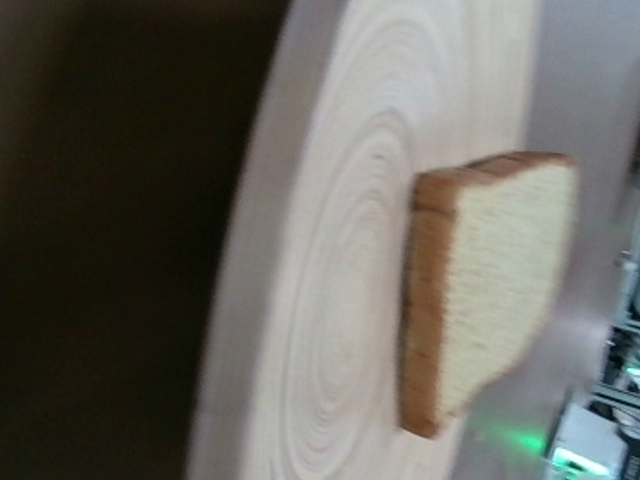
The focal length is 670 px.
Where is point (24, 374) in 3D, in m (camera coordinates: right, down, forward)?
(-0.062, 0.028, 0.134)

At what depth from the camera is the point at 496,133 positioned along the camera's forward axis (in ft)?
0.968

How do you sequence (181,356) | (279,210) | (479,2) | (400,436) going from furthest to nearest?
(400,436) → (479,2) → (181,356) → (279,210)

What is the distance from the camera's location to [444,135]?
238 millimetres

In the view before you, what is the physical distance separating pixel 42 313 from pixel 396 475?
0.185 m

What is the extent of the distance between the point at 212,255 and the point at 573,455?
105.1 centimetres

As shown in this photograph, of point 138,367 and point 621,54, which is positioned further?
point 621,54

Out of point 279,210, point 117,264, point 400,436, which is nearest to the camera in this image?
point 279,210

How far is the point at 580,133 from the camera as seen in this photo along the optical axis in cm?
65.6

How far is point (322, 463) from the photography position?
0.198m

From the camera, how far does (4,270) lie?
4.92 inches

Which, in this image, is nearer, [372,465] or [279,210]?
[279,210]

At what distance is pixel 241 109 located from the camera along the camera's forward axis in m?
0.181

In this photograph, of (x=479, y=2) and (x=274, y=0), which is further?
(x=479, y=2)

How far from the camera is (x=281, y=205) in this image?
106 millimetres

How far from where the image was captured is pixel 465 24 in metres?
0.231

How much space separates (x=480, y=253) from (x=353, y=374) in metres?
0.070

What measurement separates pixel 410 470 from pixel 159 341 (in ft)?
0.540

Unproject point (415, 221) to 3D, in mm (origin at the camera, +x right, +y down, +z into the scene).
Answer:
(31, -6, 224)

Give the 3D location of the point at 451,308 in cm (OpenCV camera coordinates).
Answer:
(4.5, 2.4, 23.2)

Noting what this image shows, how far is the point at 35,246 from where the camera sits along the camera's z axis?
0.130 m
